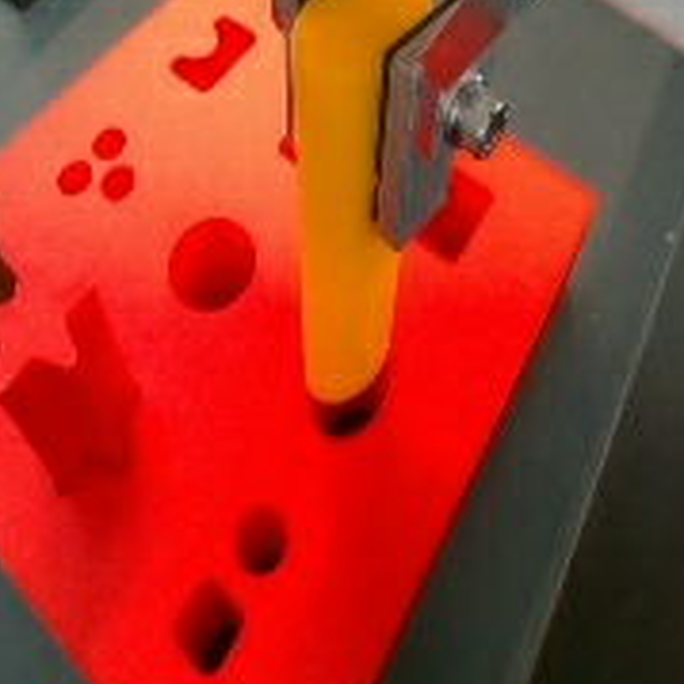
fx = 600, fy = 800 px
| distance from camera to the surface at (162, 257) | 0.243 m |
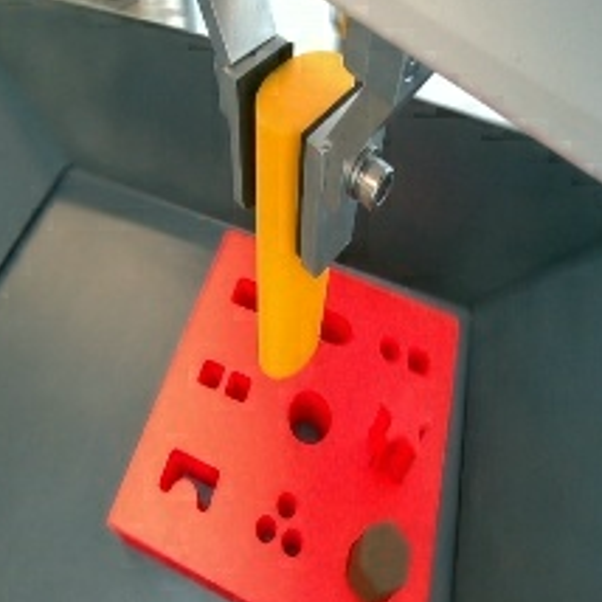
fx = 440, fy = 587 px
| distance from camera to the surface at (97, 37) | 0.416 m |
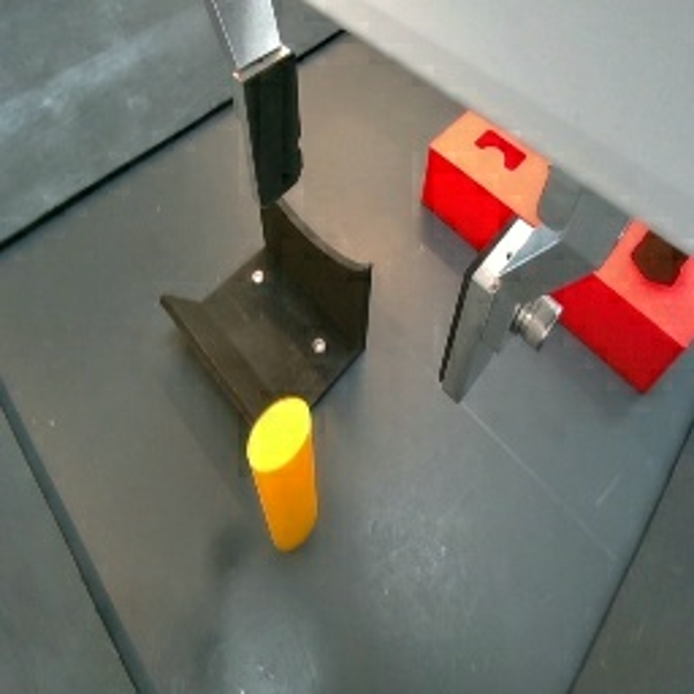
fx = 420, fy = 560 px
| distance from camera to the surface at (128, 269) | 0.380 m |
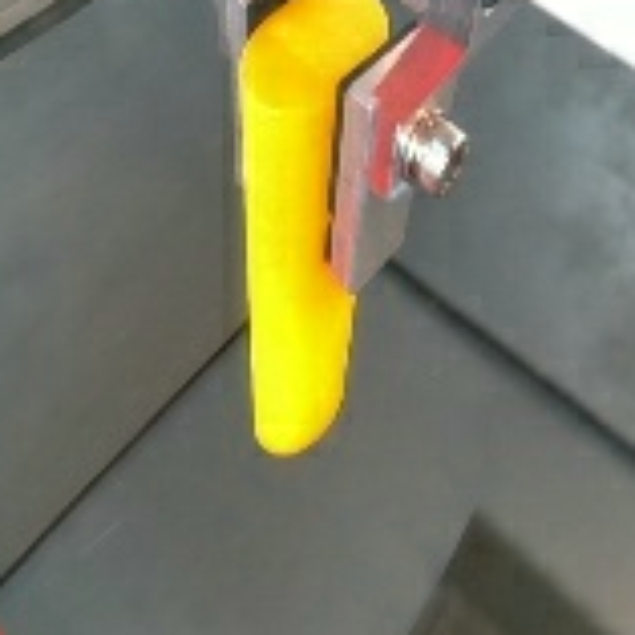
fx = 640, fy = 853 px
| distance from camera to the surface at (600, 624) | 0.361 m |
